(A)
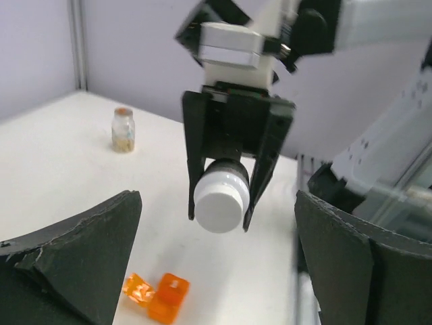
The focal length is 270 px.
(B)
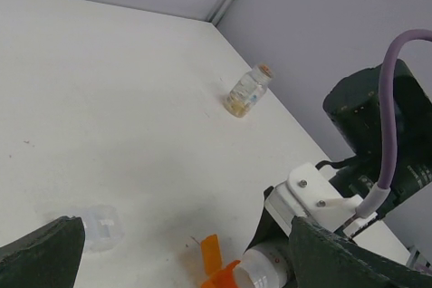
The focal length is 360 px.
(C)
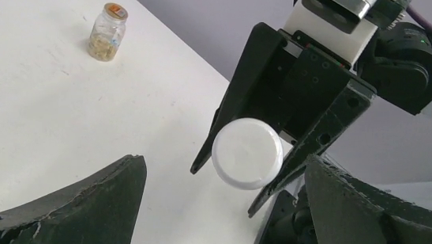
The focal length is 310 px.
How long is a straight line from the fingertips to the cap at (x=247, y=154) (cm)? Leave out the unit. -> 4.7
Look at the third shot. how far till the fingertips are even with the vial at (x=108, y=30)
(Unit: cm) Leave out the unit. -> 36.4
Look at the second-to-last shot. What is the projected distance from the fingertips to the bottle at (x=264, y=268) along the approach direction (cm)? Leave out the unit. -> 7.8
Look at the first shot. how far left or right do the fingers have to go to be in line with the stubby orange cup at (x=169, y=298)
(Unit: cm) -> left: 6.3
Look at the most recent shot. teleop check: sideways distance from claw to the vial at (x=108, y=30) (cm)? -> left: 19.4
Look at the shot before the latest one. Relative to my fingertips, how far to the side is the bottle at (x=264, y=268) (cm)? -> right: 7.8
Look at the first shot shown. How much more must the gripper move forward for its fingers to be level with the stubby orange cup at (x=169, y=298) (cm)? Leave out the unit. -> 0.6
